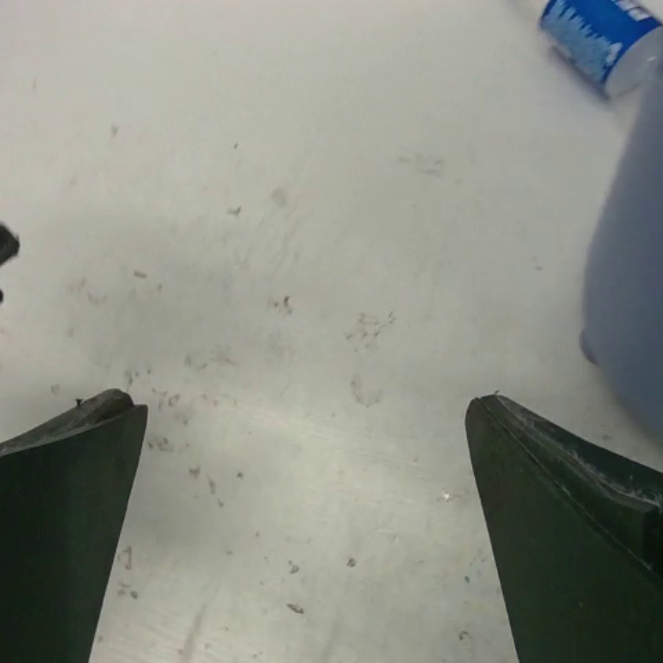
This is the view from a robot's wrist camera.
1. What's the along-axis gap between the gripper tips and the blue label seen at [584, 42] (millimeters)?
357mm
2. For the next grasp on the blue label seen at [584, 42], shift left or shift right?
Right
